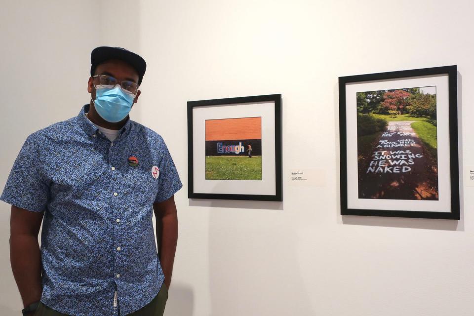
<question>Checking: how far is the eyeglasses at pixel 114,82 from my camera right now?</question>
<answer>121.6 centimeters</answer>
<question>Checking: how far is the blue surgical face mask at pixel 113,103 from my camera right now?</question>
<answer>119.4 centimeters</answer>
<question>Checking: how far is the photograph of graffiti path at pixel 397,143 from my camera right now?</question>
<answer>145.4 centimeters</answer>
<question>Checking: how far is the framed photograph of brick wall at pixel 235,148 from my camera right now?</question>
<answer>166.9 centimeters</answer>
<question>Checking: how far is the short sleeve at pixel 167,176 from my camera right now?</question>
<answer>136.5 centimeters</answer>
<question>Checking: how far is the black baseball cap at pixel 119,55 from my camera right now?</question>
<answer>120.3 centimeters</answer>
